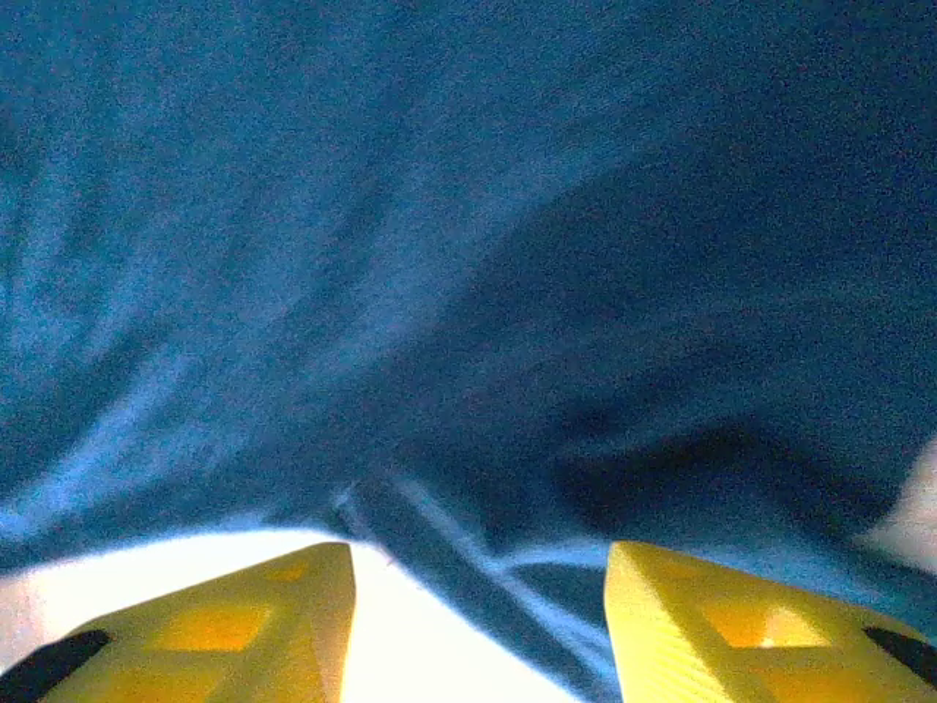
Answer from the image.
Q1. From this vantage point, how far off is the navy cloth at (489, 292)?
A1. about 0.161 metres

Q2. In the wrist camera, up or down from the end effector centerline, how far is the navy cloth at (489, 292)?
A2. up 0.017 metres

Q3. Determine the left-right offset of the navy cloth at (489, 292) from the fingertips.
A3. right 0.004 metres

